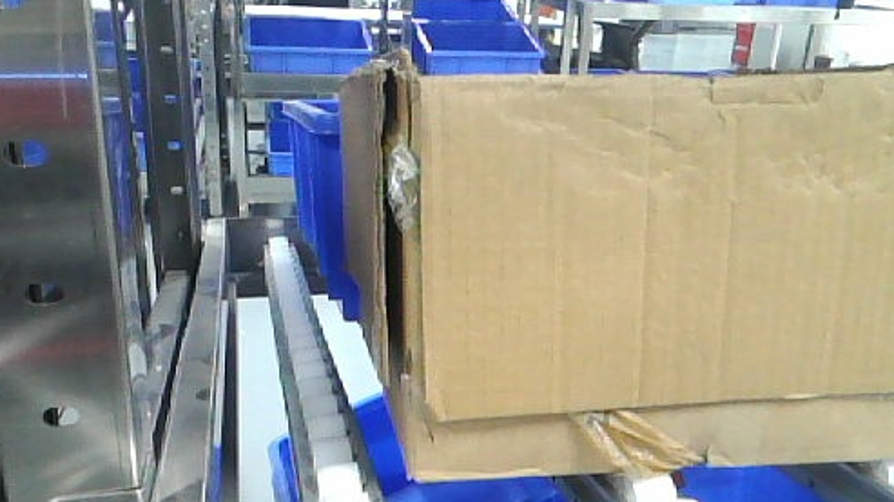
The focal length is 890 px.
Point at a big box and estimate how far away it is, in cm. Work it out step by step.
Position in the image: (691, 236)
Edges: (679, 78), (679, 463)
Size in the image = 463 - 78 = 385 px
Real size ≈ 18.2 cm
Depth = focal length · real size / size in the image = 890 · 18.2 / 385 = 42.1 cm
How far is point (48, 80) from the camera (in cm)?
27.9
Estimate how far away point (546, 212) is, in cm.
39.9
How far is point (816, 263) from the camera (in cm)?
41.9
